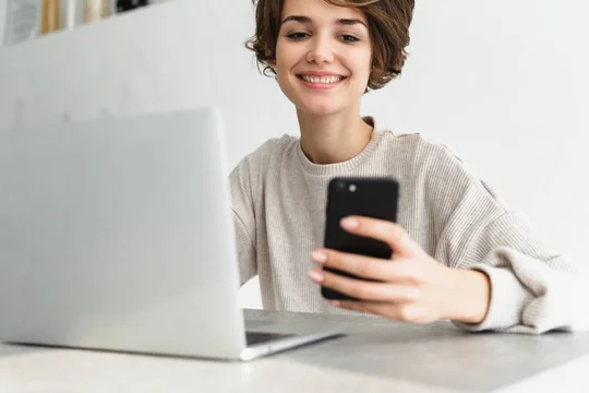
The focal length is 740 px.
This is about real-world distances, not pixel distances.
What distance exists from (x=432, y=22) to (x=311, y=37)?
67 centimetres

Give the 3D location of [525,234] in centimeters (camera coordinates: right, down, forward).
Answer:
(32, 5, 103)

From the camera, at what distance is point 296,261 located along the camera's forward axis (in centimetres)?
143

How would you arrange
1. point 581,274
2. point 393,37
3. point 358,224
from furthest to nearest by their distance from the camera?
point 393,37
point 581,274
point 358,224

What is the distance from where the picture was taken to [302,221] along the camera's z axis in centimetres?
144

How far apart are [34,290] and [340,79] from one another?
29.2 inches

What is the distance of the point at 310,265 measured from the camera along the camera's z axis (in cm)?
142

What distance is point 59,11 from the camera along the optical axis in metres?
3.33

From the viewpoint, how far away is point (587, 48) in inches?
65.1

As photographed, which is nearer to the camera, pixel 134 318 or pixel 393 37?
pixel 134 318

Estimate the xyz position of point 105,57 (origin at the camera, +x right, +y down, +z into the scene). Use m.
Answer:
(-0.76, -0.55, 2.96)

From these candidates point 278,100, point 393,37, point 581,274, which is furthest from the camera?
point 278,100

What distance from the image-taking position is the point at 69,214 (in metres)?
0.76

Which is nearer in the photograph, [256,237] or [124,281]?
[124,281]

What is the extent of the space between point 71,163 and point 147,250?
0.12 metres

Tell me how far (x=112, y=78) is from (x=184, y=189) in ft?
7.85

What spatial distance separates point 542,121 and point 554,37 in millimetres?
193

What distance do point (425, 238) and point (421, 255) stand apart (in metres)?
0.56

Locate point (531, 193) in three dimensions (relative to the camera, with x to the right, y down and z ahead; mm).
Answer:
(560, -6, 1758)

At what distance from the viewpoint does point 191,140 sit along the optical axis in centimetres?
67

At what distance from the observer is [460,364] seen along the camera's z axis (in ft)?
2.23

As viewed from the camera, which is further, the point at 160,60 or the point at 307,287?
the point at 160,60

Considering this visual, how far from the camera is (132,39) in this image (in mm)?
2820
